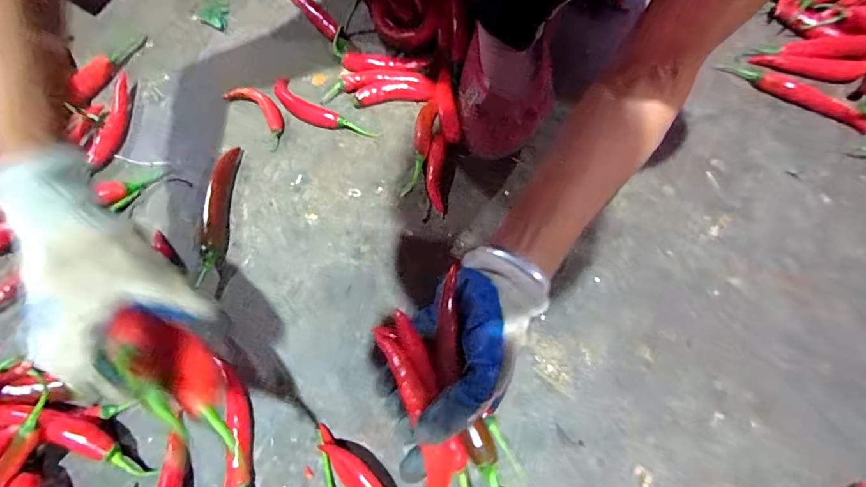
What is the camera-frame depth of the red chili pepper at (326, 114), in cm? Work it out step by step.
Edge pixels: (279, 78), (371, 137)
Physical size parallel to the image plane ≈ 11.6 cm
Size in the image = √((371 - 279)² + (137 - 78)²) = 109 px
Focal length ≈ 440 px
Distance = focal length × physical size / size in the image = 440 × 11.6 / 109 = 46.8 cm
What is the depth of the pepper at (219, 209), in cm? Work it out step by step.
Edge pixels: (223, 151), (203, 282)
Physical size parallel to the image plane ≈ 12.6 cm
Size in the image = √((223 - 203)² + (282 - 151)²) = 133 px
Distance = focal length × physical size / size in the image = 440 × 12.6 / 133 = 41.7 cm
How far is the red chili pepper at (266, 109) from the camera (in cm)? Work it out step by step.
Edge pixels: (228, 91), (279, 145)
Physical size parallel to the image plane ≈ 7.8 cm
Size in the image = √((279 - 228)² + (145 - 91)²) = 74 px
Distance = focal length × physical size / size in the image = 440 × 7.8 / 74 = 46.4 cm
